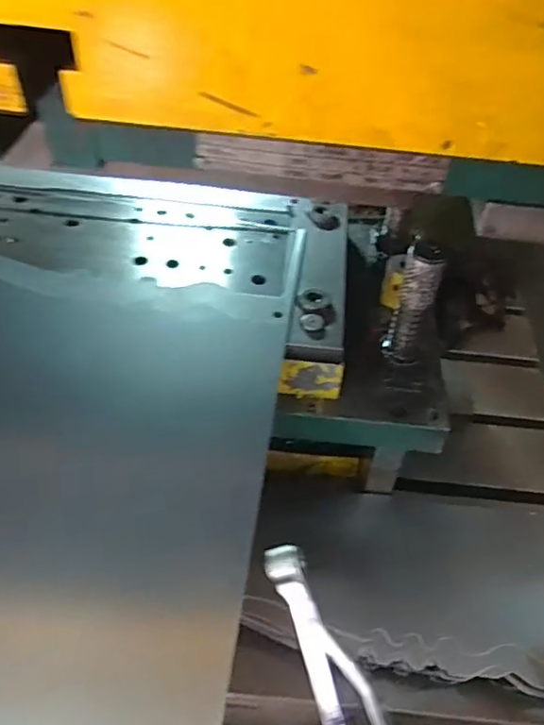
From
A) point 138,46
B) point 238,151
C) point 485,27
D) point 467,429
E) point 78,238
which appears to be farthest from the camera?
point 467,429

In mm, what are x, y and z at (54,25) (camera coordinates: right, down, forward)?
(-92, -143, 257)

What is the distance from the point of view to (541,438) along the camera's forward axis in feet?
2.934

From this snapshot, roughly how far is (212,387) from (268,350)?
101 millimetres

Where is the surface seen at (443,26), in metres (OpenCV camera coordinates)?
(0.069, -0.134, 0.235)

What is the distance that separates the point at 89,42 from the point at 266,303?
43.6 centimetres

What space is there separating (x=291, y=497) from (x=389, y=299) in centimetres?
30.7

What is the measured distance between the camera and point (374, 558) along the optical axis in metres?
0.800

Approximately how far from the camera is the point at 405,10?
0.766ft

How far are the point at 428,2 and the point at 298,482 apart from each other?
66.9cm

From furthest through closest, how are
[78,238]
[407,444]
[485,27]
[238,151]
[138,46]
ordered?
[78,238], [407,444], [238,151], [138,46], [485,27]

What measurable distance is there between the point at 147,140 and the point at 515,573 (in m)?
0.645

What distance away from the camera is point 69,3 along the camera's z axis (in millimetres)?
250

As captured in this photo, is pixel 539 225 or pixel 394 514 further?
pixel 394 514

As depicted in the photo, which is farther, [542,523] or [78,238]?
[78,238]

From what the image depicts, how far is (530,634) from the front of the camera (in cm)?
69.9

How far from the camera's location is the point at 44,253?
29.15 inches

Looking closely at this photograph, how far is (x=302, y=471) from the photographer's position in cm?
82.2

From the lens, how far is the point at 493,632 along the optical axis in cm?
72.4

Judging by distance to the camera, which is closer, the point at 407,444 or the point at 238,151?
the point at 238,151

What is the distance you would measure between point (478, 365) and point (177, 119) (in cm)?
90.4

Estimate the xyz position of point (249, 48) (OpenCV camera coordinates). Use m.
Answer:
(-0.009, -0.134, 0.255)

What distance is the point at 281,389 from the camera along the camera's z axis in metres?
0.691
